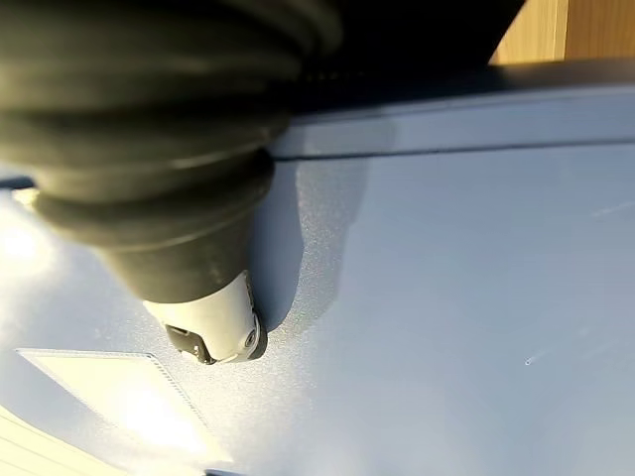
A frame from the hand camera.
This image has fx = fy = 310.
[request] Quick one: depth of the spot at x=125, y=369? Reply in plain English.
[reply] The spot at x=125, y=369 sits 20 centimeters from the camera.
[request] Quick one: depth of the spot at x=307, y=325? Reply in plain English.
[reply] The spot at x=307, y=325 sits 12 centimeters from the camera.
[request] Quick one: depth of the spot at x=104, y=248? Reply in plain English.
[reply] The spot at x=104, y=248 sits 8 centimeters from the camera.
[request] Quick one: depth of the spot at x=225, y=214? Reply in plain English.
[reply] The spot at x=225, y=214 sits 8 centimeters from the camera.
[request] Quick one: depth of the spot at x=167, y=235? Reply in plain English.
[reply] The spot at x=167, y=235 sits 8 centimeters from the camera.
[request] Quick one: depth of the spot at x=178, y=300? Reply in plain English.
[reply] The spot at x=178, y=300 sits 9 centimeters from the camera.
